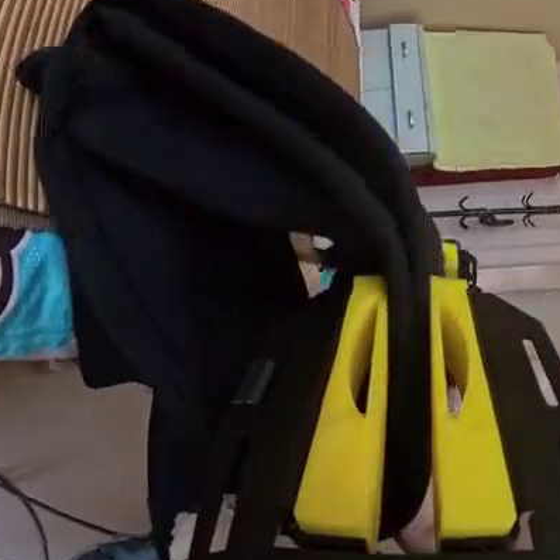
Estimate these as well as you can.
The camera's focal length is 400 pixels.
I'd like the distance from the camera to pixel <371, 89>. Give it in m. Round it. 2.25 metres
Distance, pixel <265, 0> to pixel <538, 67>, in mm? 2396 millimetres
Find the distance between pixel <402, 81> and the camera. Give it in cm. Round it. 219 centimetres
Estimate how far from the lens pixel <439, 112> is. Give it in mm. 2230 millimetres
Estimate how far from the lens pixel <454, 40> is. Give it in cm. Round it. 220 centimetres
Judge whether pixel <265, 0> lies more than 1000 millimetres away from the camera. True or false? false
